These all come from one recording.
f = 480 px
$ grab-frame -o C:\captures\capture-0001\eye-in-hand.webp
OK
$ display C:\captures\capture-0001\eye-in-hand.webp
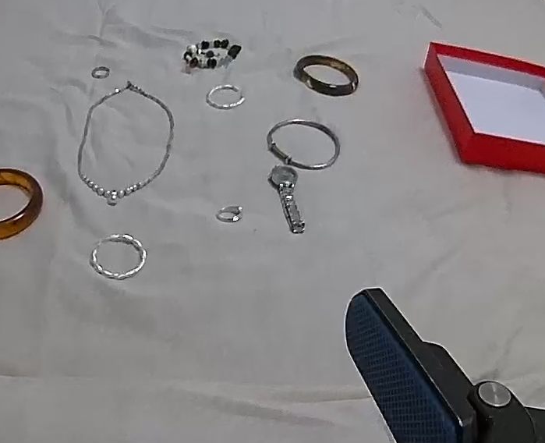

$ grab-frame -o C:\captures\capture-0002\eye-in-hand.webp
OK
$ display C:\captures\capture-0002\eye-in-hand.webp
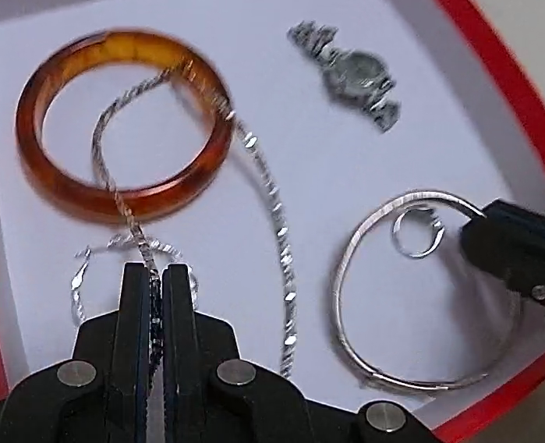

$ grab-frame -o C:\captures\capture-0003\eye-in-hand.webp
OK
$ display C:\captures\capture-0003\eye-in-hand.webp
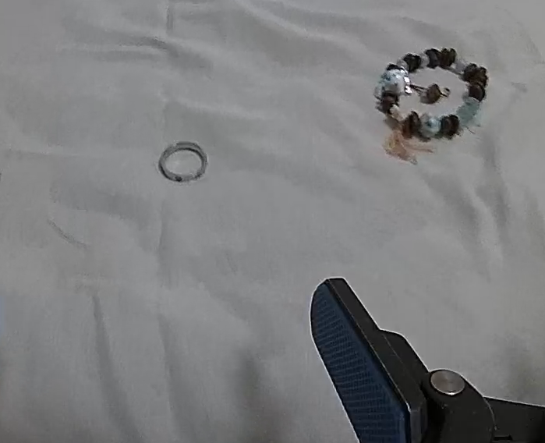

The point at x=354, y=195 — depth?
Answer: 19.9 cm
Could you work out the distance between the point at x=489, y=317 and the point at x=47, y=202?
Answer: 18.6 cm
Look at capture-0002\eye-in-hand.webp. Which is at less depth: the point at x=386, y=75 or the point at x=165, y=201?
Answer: the point at x=165, y=201
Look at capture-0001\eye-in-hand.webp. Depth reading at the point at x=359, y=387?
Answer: 29.3 cm
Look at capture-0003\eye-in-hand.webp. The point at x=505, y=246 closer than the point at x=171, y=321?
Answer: no
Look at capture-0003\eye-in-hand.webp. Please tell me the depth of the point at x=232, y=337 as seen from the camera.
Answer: 16.3 cm
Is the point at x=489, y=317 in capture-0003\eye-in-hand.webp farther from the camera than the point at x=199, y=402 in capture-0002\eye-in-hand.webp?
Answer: yes
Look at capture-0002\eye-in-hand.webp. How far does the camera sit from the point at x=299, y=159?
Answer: 16.9 cm
